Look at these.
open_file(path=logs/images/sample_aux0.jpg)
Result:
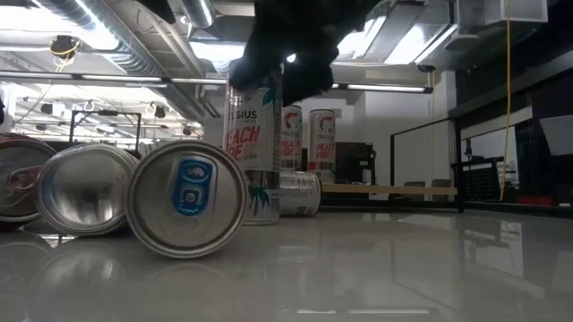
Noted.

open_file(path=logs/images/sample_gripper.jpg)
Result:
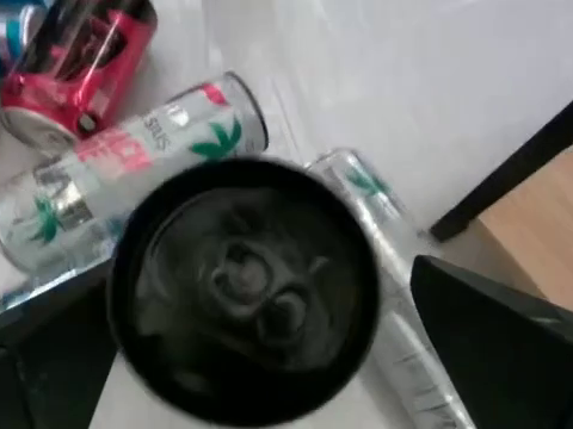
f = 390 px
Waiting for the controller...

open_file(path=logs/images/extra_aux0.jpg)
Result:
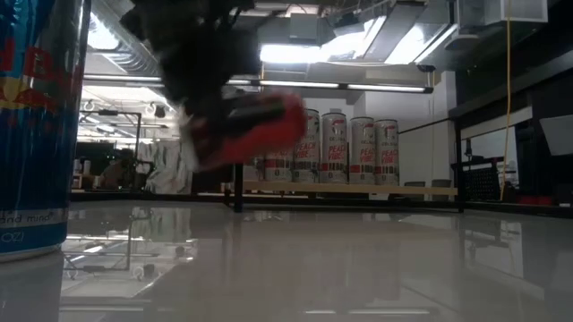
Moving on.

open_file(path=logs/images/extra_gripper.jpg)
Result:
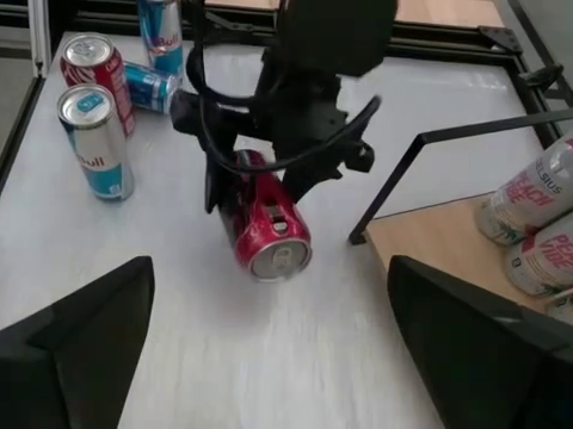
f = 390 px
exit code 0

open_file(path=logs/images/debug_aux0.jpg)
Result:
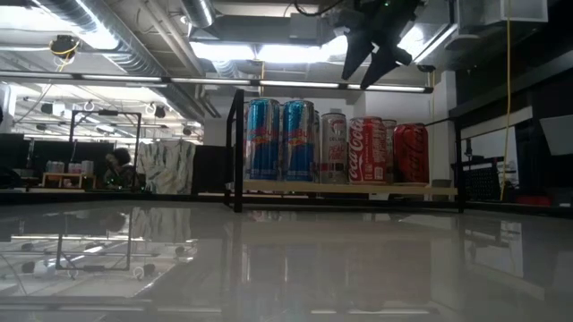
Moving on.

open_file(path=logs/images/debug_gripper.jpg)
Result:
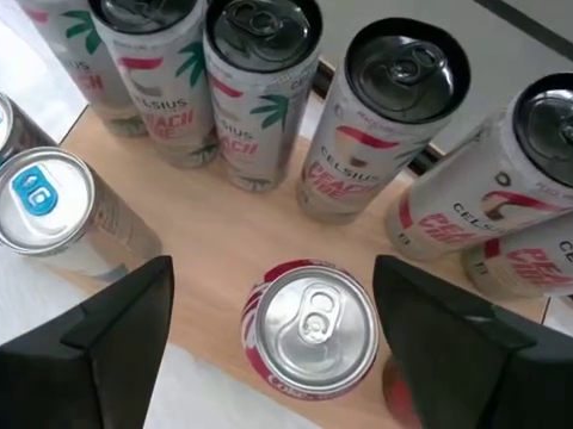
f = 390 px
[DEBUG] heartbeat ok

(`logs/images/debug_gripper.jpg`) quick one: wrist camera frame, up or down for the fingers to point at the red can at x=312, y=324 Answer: down
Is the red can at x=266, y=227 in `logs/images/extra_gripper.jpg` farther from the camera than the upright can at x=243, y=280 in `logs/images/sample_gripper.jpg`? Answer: yes
